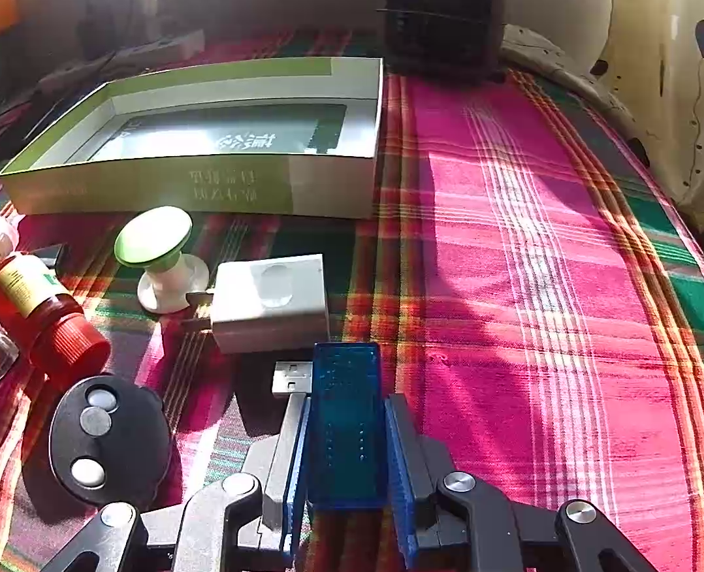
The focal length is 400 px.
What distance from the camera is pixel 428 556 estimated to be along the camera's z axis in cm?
5.9

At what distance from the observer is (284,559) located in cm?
5.9

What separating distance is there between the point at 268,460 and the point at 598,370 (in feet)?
0.420

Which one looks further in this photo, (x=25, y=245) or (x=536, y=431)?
(x=25, y=245)

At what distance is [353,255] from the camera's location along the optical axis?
0.174 meters

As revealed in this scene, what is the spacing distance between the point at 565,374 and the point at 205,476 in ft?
0.433

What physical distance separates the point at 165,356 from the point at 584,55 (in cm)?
58.1

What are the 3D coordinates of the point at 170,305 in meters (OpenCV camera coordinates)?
(-0.074, 0.007, 0.152)

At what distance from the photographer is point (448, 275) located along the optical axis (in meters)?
0.166

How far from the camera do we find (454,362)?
13.8cm

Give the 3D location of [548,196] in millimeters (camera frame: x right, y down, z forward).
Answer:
(114, -53, 210)

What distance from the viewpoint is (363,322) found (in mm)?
151

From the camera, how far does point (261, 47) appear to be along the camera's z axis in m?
0.414

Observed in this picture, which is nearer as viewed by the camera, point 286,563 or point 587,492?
point 286,563

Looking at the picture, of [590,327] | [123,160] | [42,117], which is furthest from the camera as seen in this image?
[42,117]

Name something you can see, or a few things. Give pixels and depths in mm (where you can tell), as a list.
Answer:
- black key fob (106,443): 99 mm
- cloth (573,292): 161 mm
- red bottle (41,312): 110 mm
- open green-and-white box (214,147)
- black heater (441,15): 283 mm
- metal plug (292,377): 126 mm

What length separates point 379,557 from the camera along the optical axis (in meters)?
0.096

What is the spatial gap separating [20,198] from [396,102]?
0.278 metres
